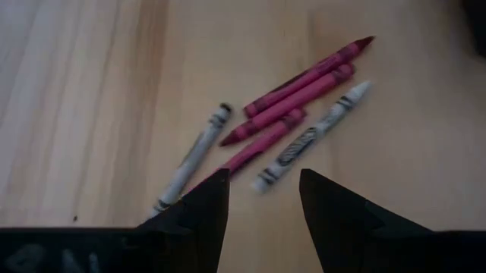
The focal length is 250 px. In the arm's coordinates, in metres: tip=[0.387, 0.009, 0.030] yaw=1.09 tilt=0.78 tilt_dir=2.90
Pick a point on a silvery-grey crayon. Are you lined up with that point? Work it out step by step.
Silvery-grey crayon: pixel (272, 174)
Going straight down, the gripper lands at: (275, 194)
Error right in the picture ≈ 0.000 m
Error up in the picture ≈ 0.011 m
Picture right, in the arm's axes = (cos(yaw), sin(yaw)) = (cos(1.09), sin(1.09)) = (0.462, 0.887)
Picture up, in the arm's axes = (-sin(yaw), cos(yaw)) = (-0.887, 0.462)
Move = error right × picture right + error up × picture up = 0.000 × (0.462, 0.887) + 0.011 × (-0.887, 0.462) = (-0.010, 0.005) m
Goal = tip + move = (0.387, 0.009) + (-0.010, 0.005) = (0.377, 0.014) m
Distance to move = √((-0.010)² + 0.005²) = 0.011 m
Lined up (within 0.02 m)? 0.011 < 0.02, so yes
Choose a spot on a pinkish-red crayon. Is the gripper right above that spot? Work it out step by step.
Pinkish-red crayon: pixel (350, 51)
Going straight down, the gripper lands at: (275, 194)
Error right in the picture ≈ 0.051 m
Error up in the picture ≈ 0.083 m
Picture right, in the arm's axes = (cos(yaw), sin(yaw)) = (cos(1.09), sin(1.09)) = (0.462, 0.887)
Picture up, in the arm's axes = (-sin(yaw), cos(yaw)) = (-0.887, 0.462)
Move = error right × picture right + error up × picture up = 0.051 × (0.462, 0.887) + 0.083 × (-0.887, 0.462) = (-0.050, 0.084) m
Goal = tip + move = (0.387, 0.009) + (-0.050, 0.084) = (0.337, 0.093) m
Distance to move = √((-0.050)² + 0.084²) = 0.098 m
Lined up (within 0.02 m)? 0.098 ≥ 0.02, so no
